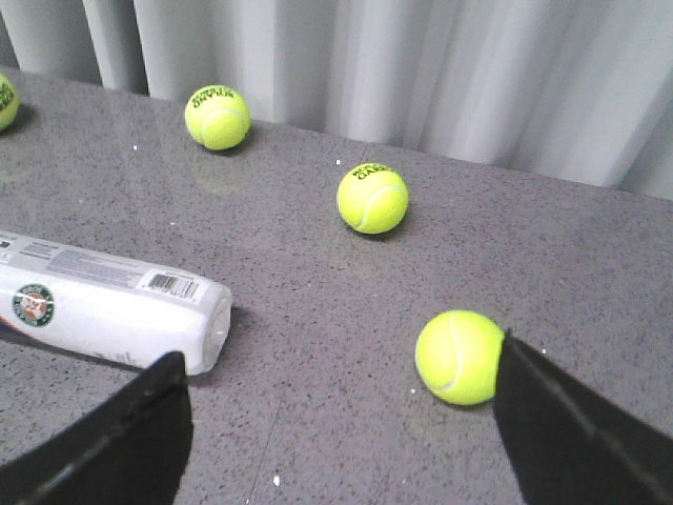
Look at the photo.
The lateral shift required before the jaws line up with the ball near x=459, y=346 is 8.3 cm to the right.
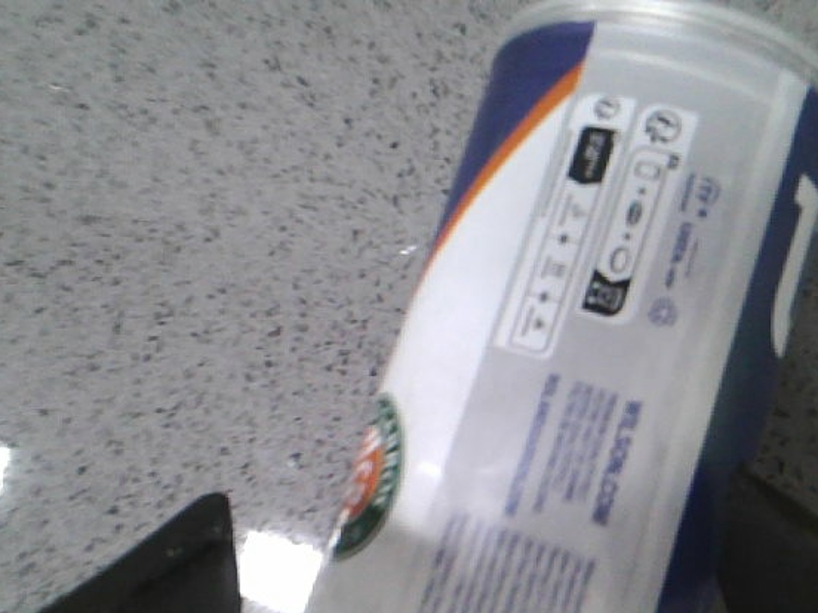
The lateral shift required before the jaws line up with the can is 1.3 cm to the right.
